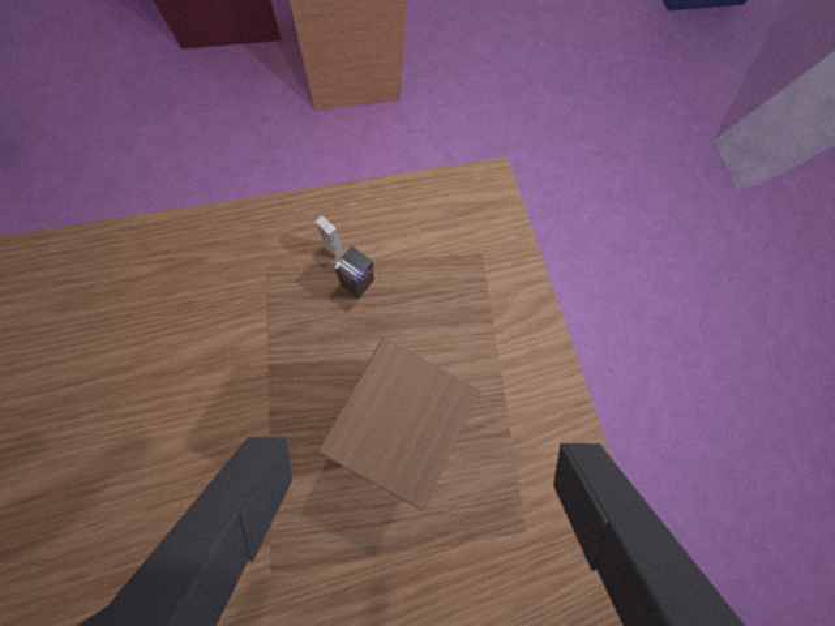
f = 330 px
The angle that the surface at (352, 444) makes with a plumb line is 90°.
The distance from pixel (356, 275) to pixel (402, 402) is 16.5 cm.
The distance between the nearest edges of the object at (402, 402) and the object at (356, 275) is 7.5 cm.
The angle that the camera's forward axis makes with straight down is 14°.
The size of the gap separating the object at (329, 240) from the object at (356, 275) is 2.4 cm.
